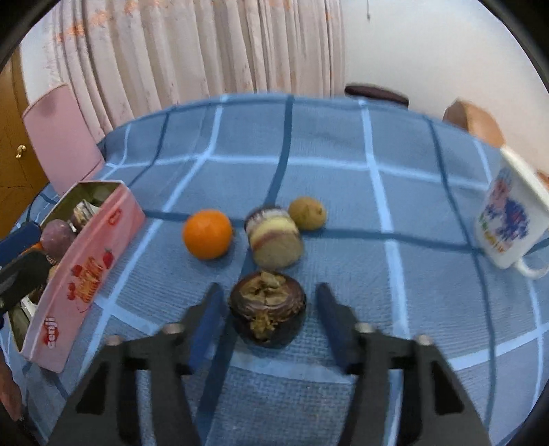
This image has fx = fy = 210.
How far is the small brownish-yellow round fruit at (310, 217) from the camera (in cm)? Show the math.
True size ≈ 2.8 cm
Edge pixels: (298, 198), (318, 228)
Size in the image = √((318 - 298)² + (228 - 198)²) = 36 px
Distance from the camera = focal length · true size / size in the image = 210 · 2.8 / 36 = 16.3 cm
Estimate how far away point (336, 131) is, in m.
0.235
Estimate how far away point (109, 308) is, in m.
0.128
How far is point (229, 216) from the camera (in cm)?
18.3
